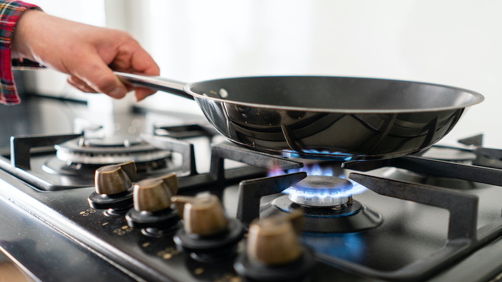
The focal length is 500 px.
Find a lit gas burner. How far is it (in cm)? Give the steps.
Position in the image: (325, 203)
Endpoints: (262, 205), (380, 216)
Size in the image = sqrt((380 - 262)^2 + (216 - 205)^2) = 119 px
Real size: about 10.4 cm
Depth = focal length * real size / size in the image = 500 * 10.4 / 119 = 43.7 cm
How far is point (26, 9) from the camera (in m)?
0.640
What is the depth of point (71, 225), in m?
0.414
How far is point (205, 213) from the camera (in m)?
0.330
